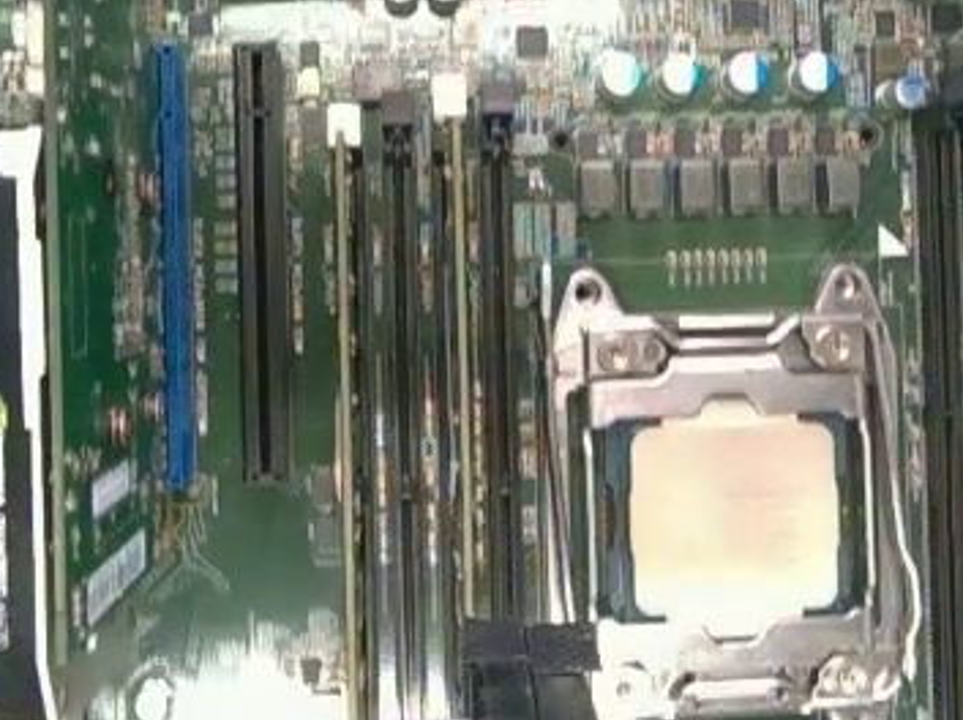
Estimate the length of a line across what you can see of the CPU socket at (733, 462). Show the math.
True size ≈ 8.4 cm
Endpoints: (733, 315), (733, 715)
Apparent size = 715 − 315 = 400 px
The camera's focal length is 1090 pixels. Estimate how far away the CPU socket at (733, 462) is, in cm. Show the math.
Depth = focal length × true size / apparent size = 1090 × 8.4 / 400 = 22.9 cm
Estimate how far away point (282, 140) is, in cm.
22.6
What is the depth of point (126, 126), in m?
0.191
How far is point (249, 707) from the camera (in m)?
0.226
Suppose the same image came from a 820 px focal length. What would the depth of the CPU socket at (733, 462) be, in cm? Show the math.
Depth = focal length × true size / apparent size = 820 × 8.4 / 400 = 17.2 cm
